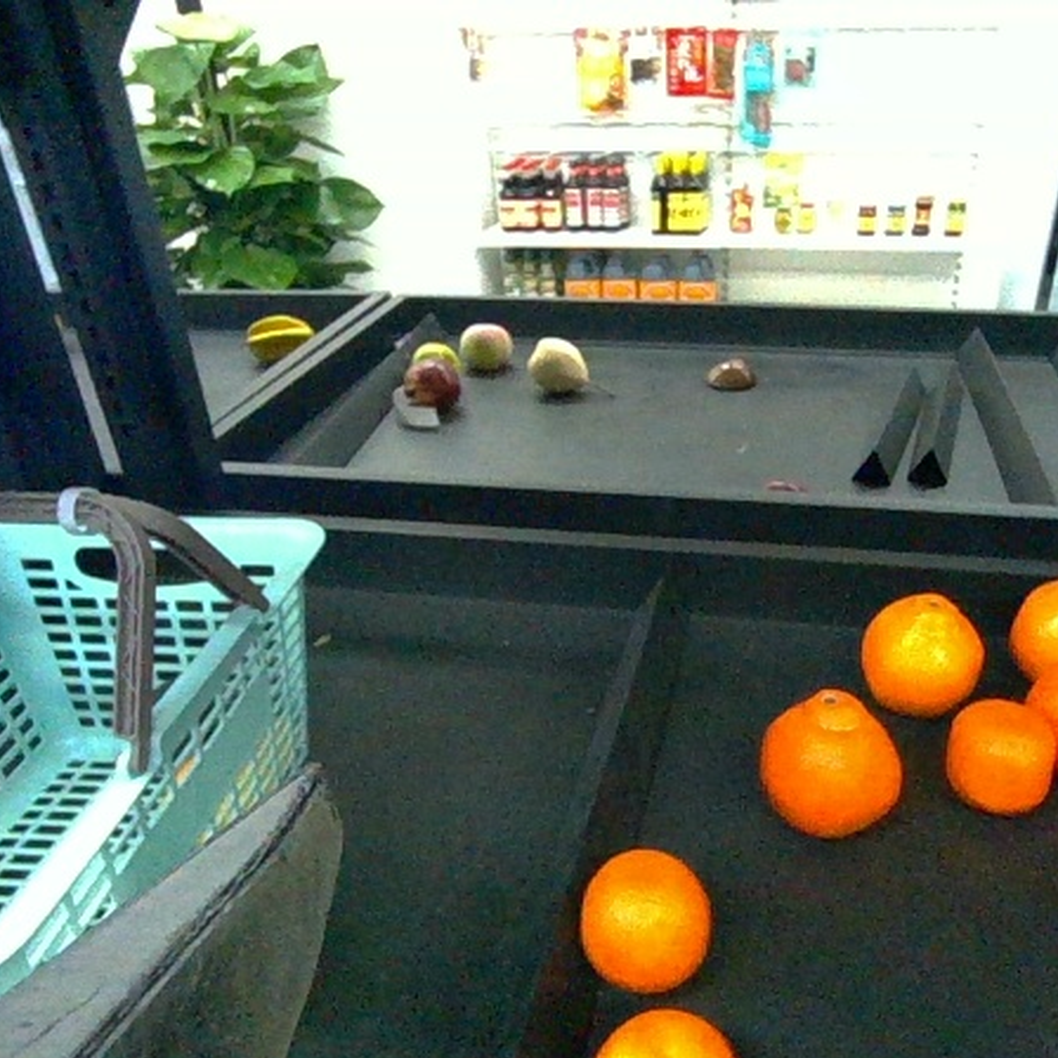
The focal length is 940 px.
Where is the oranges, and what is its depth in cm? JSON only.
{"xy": [830, 761], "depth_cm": 62.9}
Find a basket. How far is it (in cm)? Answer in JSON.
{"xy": [15, 712], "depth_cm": 72.2}
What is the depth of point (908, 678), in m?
0.74
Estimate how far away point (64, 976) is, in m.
0.07
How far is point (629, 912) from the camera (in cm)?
53.3
